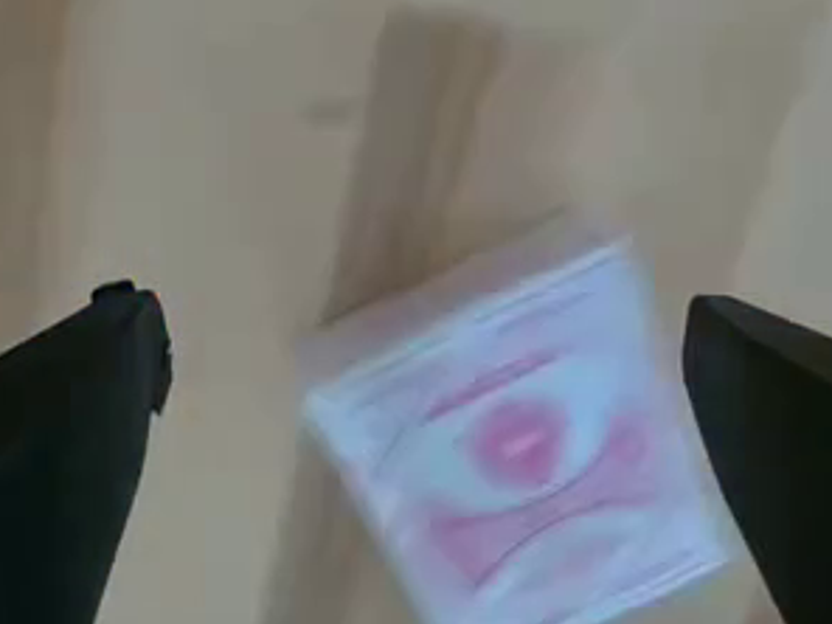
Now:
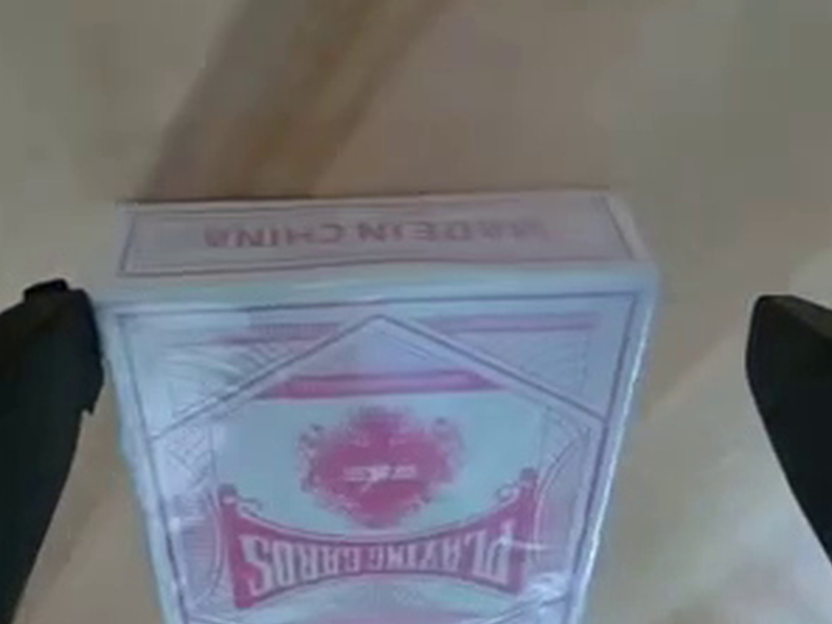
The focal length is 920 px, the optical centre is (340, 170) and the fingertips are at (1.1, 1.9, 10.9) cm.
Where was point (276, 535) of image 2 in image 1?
[474, 521]
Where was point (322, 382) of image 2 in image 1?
[455, 396]
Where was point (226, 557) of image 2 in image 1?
[449, 553]
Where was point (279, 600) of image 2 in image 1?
[498, 573]
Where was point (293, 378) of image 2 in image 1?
[438, 400]
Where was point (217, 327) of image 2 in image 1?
[383, 381]
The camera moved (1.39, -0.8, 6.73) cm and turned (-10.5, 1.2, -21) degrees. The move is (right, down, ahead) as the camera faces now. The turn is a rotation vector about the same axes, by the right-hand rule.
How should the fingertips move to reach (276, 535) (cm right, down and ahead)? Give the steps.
In image 1: (474, 521)
Lens distortion: small
Without the rotation = (474, 521) rotated by (10.5, -1.2, 21) degrees = (350, 361)
Shift in y = 361 − 535 = -174 px
Pixels from centre = 361 − 170 = 191 px
Depth = (focal length × move down − pixels from centre × move ahead) ÷ shift = (920 × (-0.8) − 191 × 6.73) ÷ (-174) = (-736 − 1285.43) ÷ (-174) = -2021.43 ÷ (-174) = 11.6 cm
Right of the camera = (x − centre x) × depth ÷ focal length = (276 − 340) × 11.6 ÷ 920 = -0.8 cm
Down from the camera = (y − centre y) × depth ÷ focal length = (535 − 170) × 11.6 ÷ 920 = 4.6 cm
From the fingertips = (right, down, depth) − fingertips = (-0.8, 4.6, 11.6) − (1.1, 1.9, 10.9) = (-1.9, 2.7, 0.7) cm
Is that point where the fingertips would close? no
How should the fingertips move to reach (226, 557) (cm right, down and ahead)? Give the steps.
In image 1: (449, 553)
Lens distortion: small
Without the rotation = (449, 553) rotated by (10.5, -1.2, 21) degrees = (318, 380)
Shift in y = 380 − 557 = -177 px
Pixels from centre = 380 − 170 = 210 px
Depth = (focal length × move down − pixels from centre × move ahead) ÷ shift = (920 × (-0.8) − 210 × 6.73) ÷ (-177) = (-736 − 1413.3) ÷ (-177) = -2149.3 ÷ (-177) = 12.1 cm
Right of the camera = (x − centre x) × depth ÷ focal length = (226 − 340) × 12.1 ÷ 920 = -1.5 cm
Down from the camera = (y − centre y) × depth ÷ focal length = (557 − 170) × 12.1 ÷ 920 = 5.1 cm
From the fingertips = (right, down, depth) − fingertips = (-1.5, 5.1, 12.1) − (1.1, 1.9, 10.9) = (-2.6, 3.2, 1.2) cm
Is that point where the fingertips would close? no
